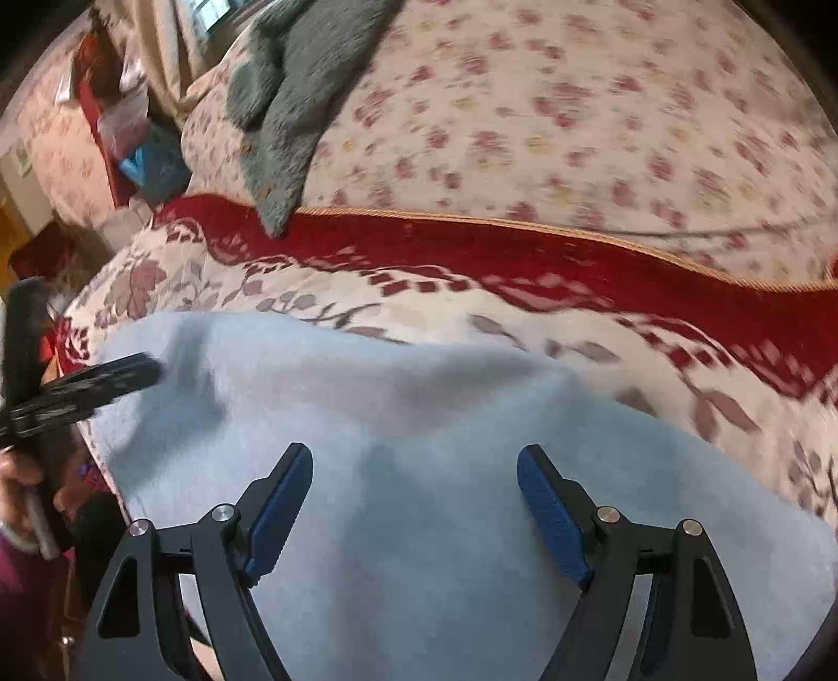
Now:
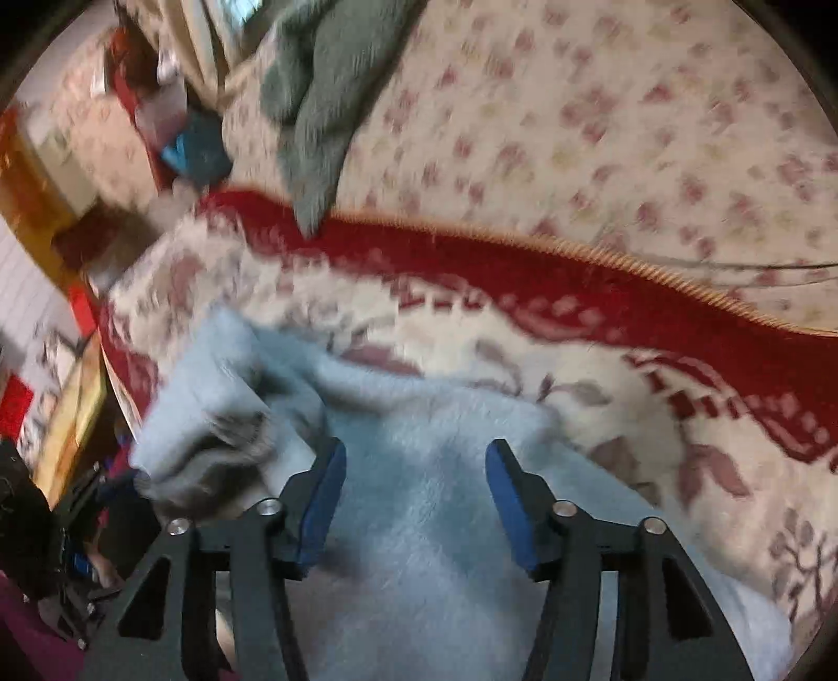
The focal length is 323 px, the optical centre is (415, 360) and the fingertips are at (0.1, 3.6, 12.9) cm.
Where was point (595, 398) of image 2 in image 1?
[602, 357]
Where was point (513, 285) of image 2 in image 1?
[496, 264]
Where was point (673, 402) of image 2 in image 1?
[674, 356]
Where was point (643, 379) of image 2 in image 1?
[643, 338]
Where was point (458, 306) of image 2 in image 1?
[444, 288]
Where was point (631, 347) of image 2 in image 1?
[618, 312]
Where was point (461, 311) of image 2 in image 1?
[447, 292]
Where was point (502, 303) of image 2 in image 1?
[488, 281]
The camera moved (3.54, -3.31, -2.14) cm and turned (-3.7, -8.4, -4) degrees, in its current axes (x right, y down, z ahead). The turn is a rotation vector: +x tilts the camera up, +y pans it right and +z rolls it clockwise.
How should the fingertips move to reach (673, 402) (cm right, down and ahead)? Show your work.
Same point in image 1: (674, 356)
Lens distortion: too large to triangulate
Depth ≈ 19.1 cm
Right of the camera ≈ 20.3 cm
Down from the camera ≈ 3.2 cm
Offset = (right, down, depth) - fingertips = (20.3, 3.2, 19.1) - (0.1, 3.6, 12.9) = (20.2, -0.4, 6.2) cm
Between the fingers? no
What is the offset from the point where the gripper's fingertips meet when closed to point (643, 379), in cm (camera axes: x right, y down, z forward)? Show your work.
Same point in image 1: (643, 338)
Lens distortion: noticeable, but triangulation still works here
Corrected for the turn = (643, 338) rotated by (3.7, 8.4, 4) degrees = (726, 333)
Parallax in x = 726 - 643 = 83 px
Pixels from centre = 726 - 415 = 311 px
Depth = (focal length · move right - pixels from centre · move ahead) / parallax = (323 · 3.54 - 311 · (-2.14)) / 83 = (1143.42 - (-665.54)) / 83 = 1808.96 / 83 = 21.8 cm
Right of the camera ≈ 19.0 cm
Down from the camera ≈ 1.5 cm
Offset = (right, down, depth) - fingertips = (19.0, 1.5, 21.8) - (0.1, 3.6, 12.9) = (18.9, -2.1, 8.9) cm
Between the fingers? no
